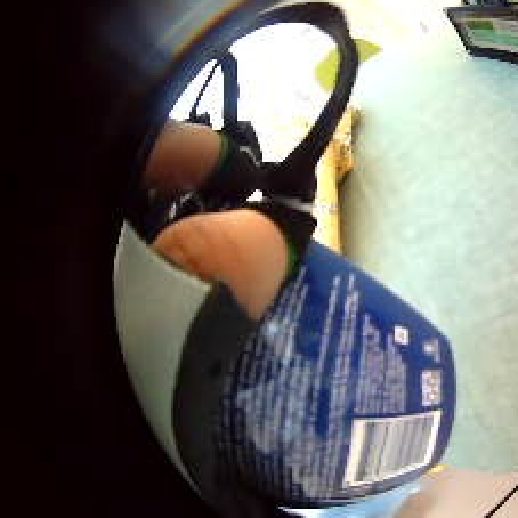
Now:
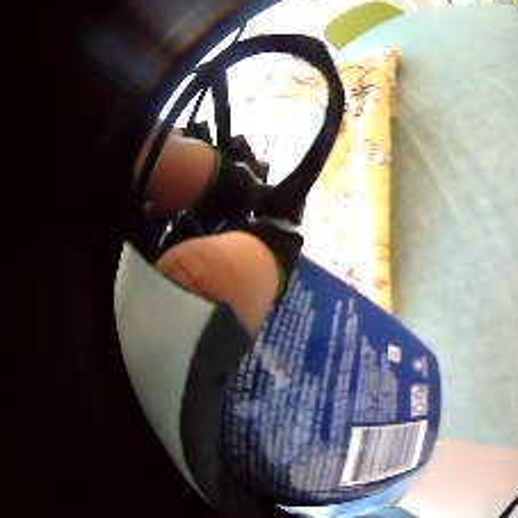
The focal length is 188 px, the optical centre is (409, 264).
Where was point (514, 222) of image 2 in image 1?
[434, 244]
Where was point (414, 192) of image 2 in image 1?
[362, 231]
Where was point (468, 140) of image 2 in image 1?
[400, 179]
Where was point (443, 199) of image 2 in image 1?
[381, 234]
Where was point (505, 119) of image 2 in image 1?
[429, 152]
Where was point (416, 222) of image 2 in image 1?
[364, 255]
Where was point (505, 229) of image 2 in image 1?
[426, 252]
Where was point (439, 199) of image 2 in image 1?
[378, 234]
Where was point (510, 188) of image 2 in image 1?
[429, 214]
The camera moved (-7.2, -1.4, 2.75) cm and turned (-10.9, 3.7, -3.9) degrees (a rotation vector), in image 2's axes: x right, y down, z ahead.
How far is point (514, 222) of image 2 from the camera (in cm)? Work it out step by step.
In image 1: (434, 244)
Lens distortion: too large to triangulate
Estimated depth ~ 13.5 cm
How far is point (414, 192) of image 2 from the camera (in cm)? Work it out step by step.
In image 1: (362, 231)
Lens distortion: small
Corrected for the turn = (362, 231) rotated by (10.9, -3.7, 3.9) degrees = (350, 187)
Disparity in x = 350 - 414 = -64 px
Pixels from centre = 350 - 409 = -59 px
Depth = (focal length * move right - pixels from centre * move ahead) / disparity = (188 * (-7.2) - (-59) * 2.75) / (-64) = (-1353.6 - (-162.25)) / (-64) = -1191.35 / (-64) = 18.6 cm
